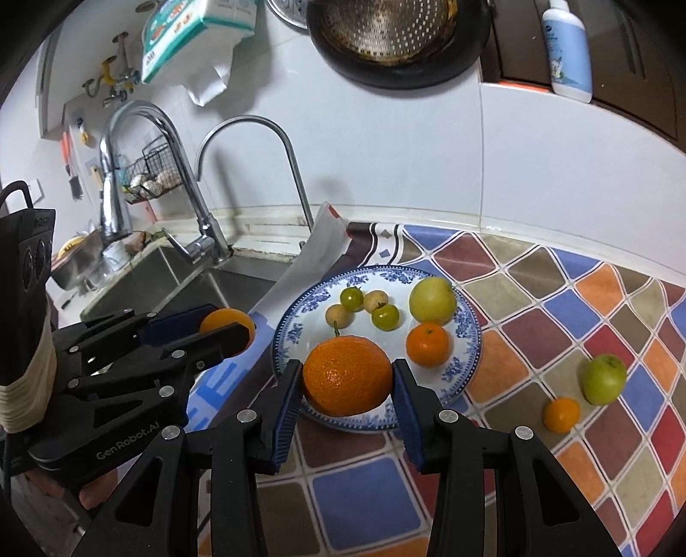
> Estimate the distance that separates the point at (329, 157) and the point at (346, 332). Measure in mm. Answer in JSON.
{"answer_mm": 271}
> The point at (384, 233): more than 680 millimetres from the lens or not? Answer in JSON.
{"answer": false}
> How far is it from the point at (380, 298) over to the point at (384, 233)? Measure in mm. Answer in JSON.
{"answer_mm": 136}
